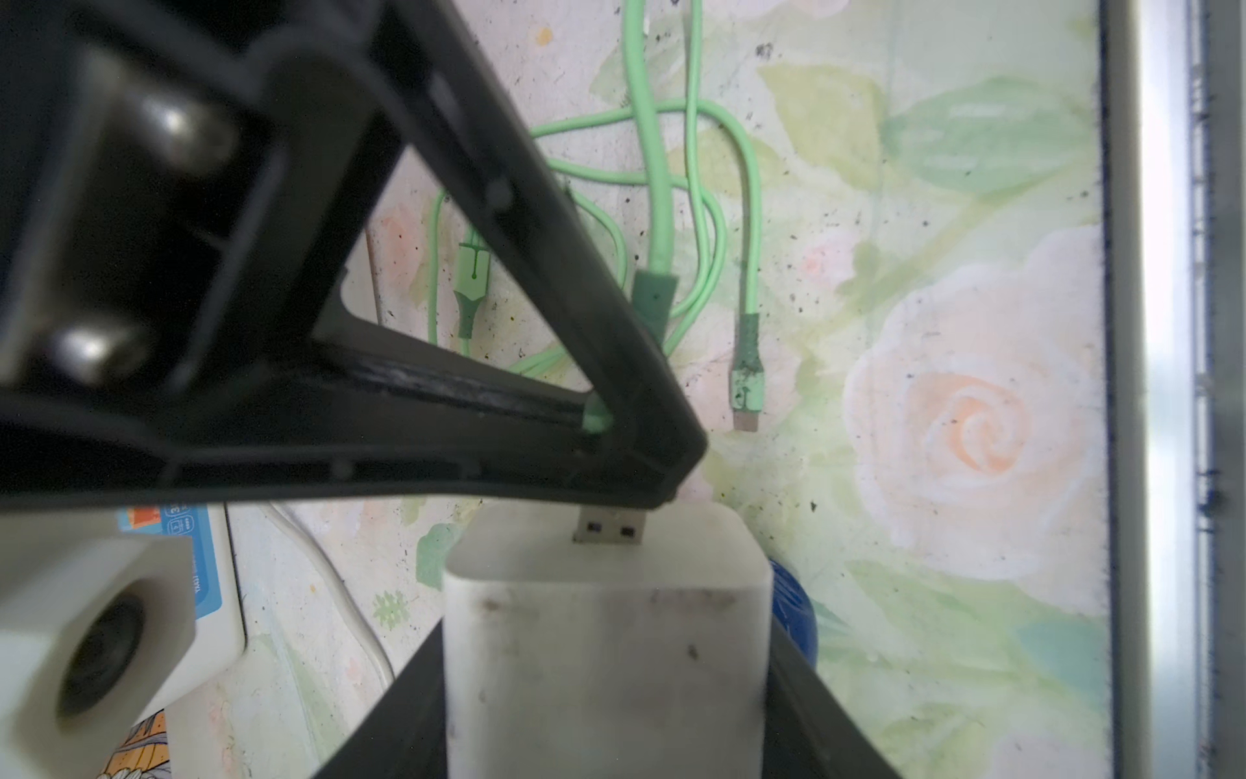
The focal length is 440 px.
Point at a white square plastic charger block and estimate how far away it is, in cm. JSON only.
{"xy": [608, 594], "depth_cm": 6.6}
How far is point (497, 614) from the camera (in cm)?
6.6
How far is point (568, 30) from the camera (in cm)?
18.2
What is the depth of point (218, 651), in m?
0.335
